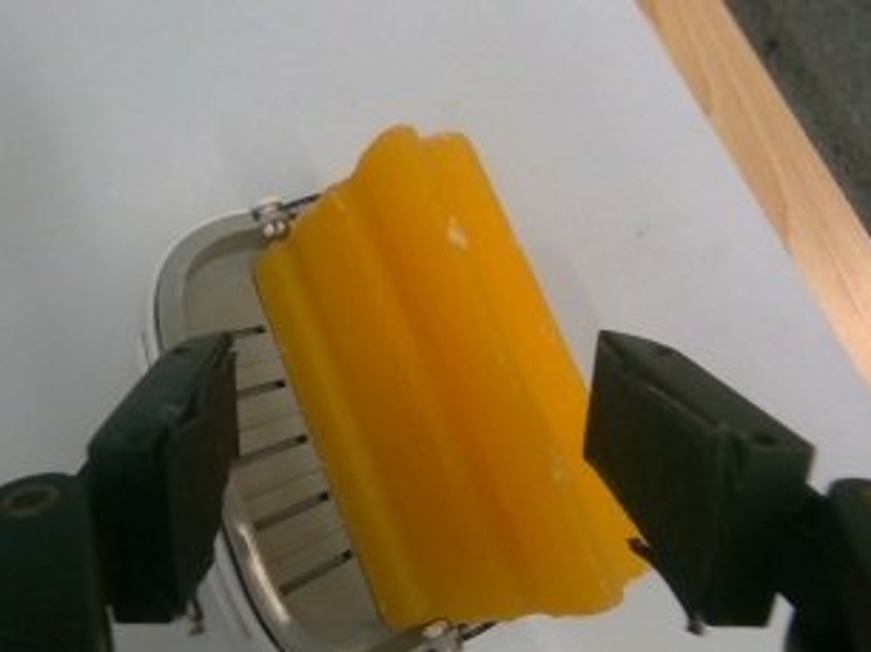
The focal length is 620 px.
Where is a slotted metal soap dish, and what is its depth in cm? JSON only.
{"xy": [297, 568], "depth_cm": 16.1}
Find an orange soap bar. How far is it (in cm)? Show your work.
Pixel: (439, 382)
Opposite edges: (355, 168), (525, 612)
Size in pixels = sqrt((525 - 355)**2 + (612 - 168)**2) = 475 px
Actual size ~ 10.8 cm
Distance from the camera = focal length * actual size / size in pixels = 620 * 10.8 / 475 = 14.1 cm
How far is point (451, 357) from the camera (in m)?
0.139
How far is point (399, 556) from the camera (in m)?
0.152
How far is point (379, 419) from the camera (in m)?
0.151
